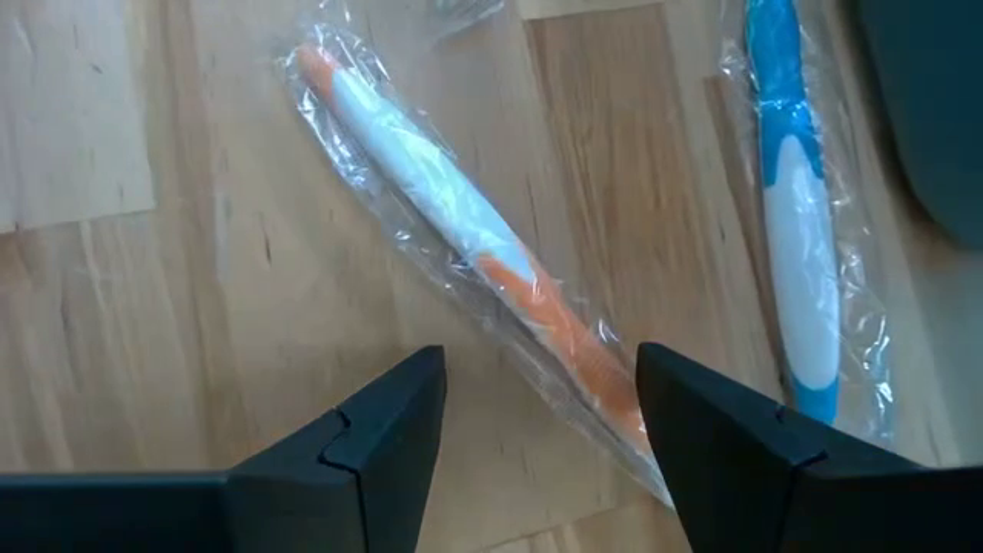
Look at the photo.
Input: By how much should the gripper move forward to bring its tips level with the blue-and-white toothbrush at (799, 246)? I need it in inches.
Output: 0.5
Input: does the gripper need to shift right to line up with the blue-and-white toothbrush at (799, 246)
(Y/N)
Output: Y
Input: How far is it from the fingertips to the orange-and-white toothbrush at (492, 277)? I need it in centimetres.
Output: 2.3
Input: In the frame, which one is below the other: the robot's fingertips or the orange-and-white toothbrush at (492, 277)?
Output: the robot's fingertips
